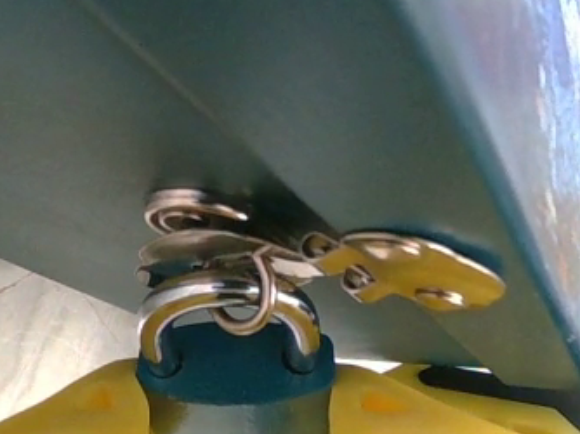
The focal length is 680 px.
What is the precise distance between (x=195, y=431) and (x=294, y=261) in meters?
0.026

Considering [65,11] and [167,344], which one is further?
[167,344]

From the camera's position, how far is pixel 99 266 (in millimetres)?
108

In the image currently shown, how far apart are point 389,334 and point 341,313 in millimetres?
13

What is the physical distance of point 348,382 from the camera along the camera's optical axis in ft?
0.285

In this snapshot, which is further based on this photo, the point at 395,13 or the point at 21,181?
the point at 21,181

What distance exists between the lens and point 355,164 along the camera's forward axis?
0.201 feet

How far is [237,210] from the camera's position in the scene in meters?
0.078

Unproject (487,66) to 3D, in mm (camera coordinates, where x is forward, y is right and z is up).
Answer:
(57, 16, 12)

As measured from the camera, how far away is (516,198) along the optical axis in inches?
2.56

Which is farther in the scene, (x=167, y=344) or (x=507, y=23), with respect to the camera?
(x=167, y=344)

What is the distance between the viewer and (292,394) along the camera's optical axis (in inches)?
3.38

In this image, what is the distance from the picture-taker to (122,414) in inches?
3.06

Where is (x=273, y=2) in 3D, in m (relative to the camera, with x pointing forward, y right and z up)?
(0.044, -0.001, 0.014)

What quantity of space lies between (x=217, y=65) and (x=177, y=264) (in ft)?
0.133

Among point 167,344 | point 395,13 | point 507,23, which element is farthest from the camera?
point 167,344

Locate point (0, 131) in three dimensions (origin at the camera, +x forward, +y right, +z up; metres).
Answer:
(0.069, -0.030, 0.009)

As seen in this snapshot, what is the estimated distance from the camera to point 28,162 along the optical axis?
0.248 feet

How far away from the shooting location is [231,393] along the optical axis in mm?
85

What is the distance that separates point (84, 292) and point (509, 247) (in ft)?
0.293

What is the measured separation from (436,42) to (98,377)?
0.201 ft

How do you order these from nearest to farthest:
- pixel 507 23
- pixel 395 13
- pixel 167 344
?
pixel 395 13 → pixel 507 23 → pixel 167 344
